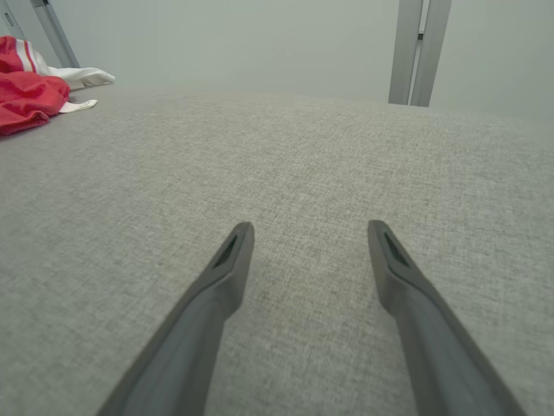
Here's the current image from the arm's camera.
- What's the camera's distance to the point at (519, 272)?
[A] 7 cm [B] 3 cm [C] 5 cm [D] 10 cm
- [D]
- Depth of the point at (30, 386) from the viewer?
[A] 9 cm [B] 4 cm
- [A]
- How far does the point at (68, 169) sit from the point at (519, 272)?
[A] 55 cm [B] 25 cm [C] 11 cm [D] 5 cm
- [B]
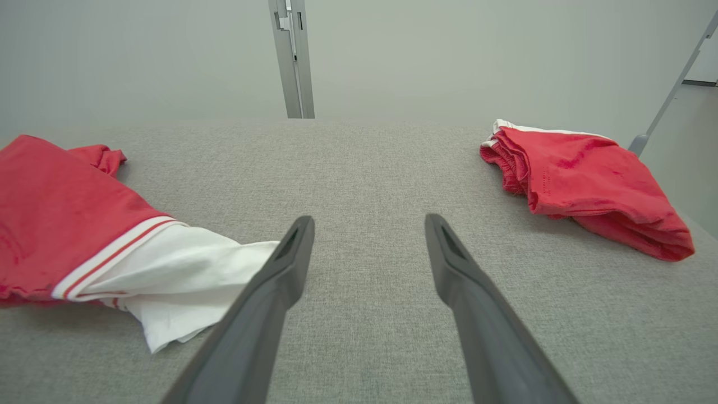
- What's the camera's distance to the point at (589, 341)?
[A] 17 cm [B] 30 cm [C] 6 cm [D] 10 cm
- [A]
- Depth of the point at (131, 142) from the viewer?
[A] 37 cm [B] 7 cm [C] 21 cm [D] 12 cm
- [A]
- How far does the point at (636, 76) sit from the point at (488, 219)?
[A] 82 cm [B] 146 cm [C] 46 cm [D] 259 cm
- [A]
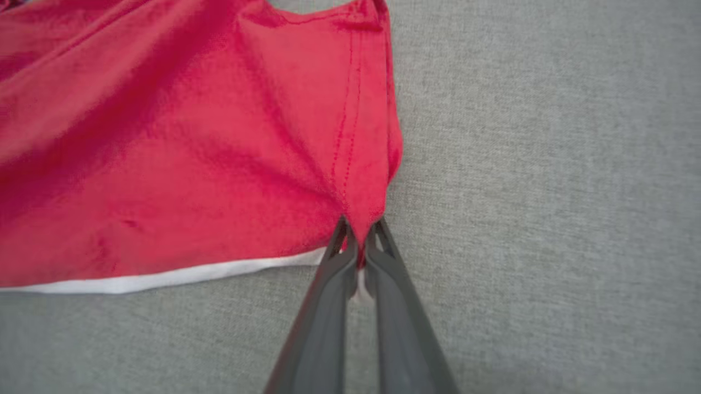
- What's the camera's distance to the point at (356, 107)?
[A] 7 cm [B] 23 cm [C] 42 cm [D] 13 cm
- [D]
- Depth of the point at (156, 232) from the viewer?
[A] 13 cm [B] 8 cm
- [A]
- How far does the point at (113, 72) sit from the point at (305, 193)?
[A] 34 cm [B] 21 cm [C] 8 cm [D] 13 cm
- [D]
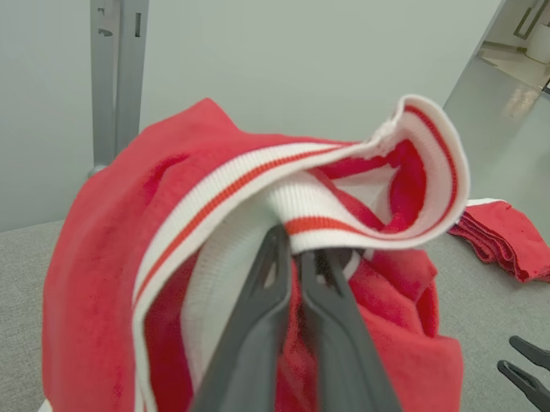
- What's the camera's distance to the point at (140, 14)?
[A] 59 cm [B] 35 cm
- [A]
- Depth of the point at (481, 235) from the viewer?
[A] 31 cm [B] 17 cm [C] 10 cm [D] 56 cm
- [D]
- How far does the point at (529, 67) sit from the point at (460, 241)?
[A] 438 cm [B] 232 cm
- [A]
